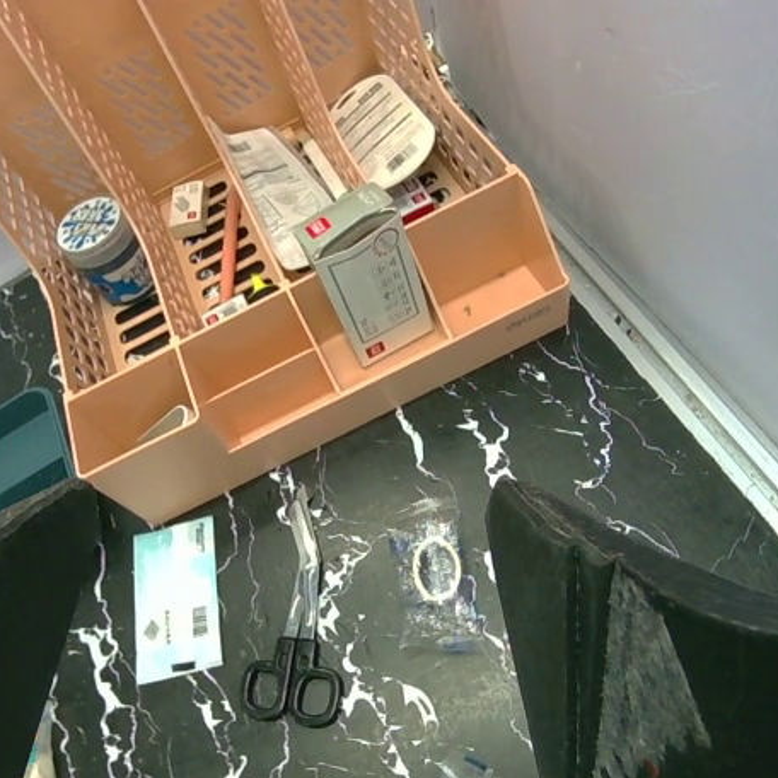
**How distant is the scissors from the gripper fingertips? (in inches) Answer in a sentence.**
The fingertips are 11.1 inches from the scissors.

